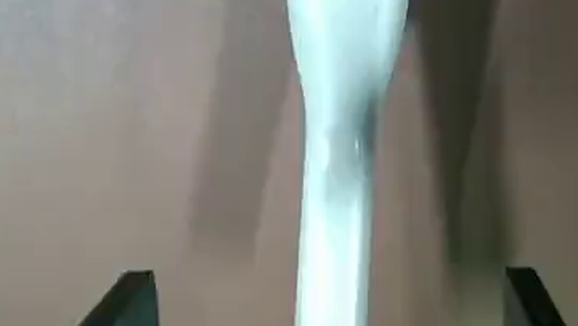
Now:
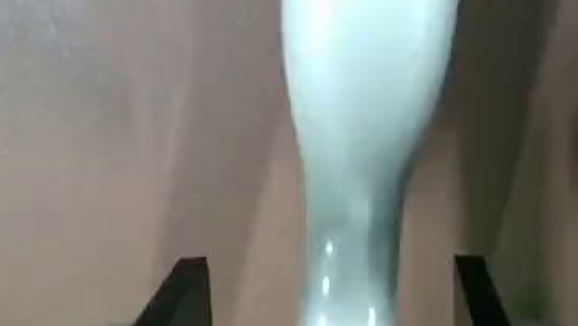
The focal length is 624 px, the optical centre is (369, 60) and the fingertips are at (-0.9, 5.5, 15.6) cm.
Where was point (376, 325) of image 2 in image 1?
[358, 212]
